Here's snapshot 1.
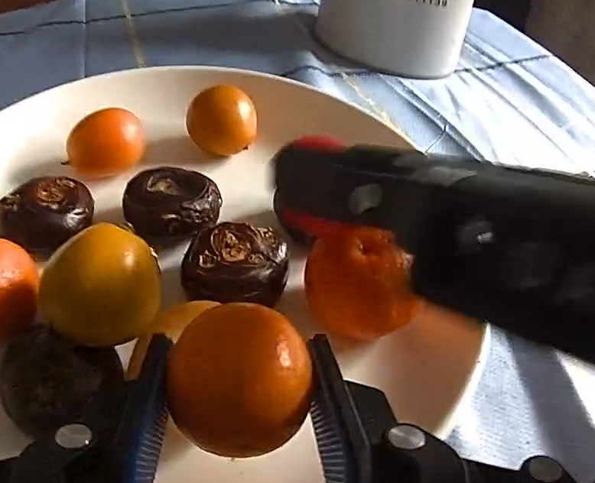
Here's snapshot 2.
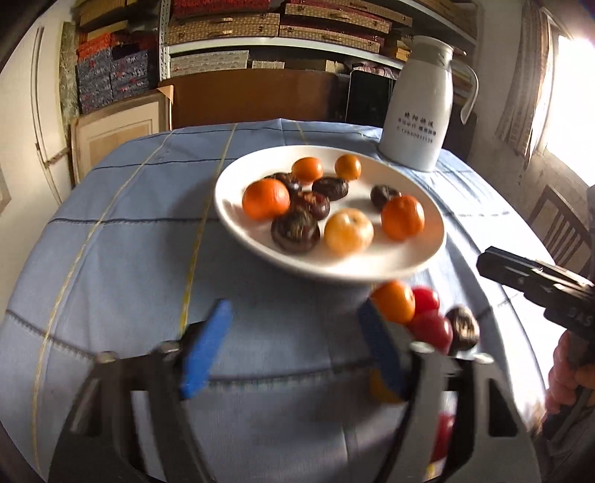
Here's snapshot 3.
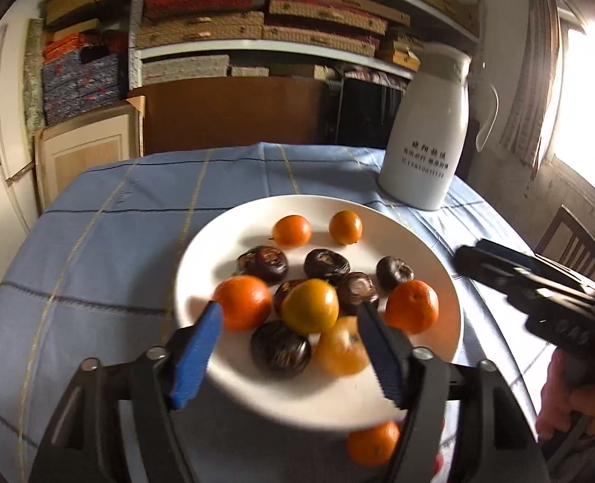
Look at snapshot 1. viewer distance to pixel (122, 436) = 7.7 cm
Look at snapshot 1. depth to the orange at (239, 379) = 9.3 cm
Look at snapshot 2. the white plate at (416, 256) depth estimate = 19.7 cm
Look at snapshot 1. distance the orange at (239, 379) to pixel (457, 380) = 8.5 cm
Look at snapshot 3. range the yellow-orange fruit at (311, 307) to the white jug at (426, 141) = 33.6 cm
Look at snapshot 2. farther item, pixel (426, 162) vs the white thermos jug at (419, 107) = pixel (426, 162)
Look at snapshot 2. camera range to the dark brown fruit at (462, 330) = 13.8 cm
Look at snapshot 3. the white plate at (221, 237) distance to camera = 23.2 cm
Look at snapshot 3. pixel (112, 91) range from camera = 72.5 cm
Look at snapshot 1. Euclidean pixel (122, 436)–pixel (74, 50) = 36.8 cm
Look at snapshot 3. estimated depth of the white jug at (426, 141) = 33.0 cm
